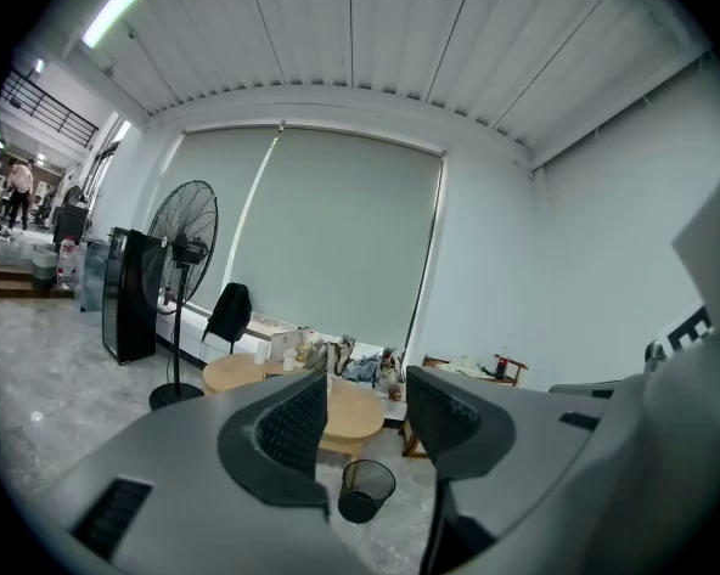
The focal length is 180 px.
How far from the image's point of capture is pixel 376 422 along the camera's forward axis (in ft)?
2.523

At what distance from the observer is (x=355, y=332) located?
149.5 cm

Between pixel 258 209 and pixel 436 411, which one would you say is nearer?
pixel 436 411

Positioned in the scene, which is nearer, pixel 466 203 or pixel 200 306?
pixel 466 203

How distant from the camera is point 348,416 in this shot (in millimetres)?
778

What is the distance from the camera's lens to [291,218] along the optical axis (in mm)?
1507

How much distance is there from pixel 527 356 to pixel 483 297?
757 mm

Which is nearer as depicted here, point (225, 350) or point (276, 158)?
point (225, 350)

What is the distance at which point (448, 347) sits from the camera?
128.0cm

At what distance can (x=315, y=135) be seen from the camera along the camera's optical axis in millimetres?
1527

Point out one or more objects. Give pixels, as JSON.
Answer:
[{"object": "bin", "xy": [365, 490]}]

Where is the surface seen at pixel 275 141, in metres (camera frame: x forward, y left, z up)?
(1.527, 0.904, 1.524)

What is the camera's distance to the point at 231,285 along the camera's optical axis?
4.502 feet

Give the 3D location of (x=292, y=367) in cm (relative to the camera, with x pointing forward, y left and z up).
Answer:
(108.1, 42.7, -50.8)

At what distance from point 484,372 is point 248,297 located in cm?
194.6

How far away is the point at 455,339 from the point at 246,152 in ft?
8.899

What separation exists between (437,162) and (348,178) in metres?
0.915

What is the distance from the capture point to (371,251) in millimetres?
1504
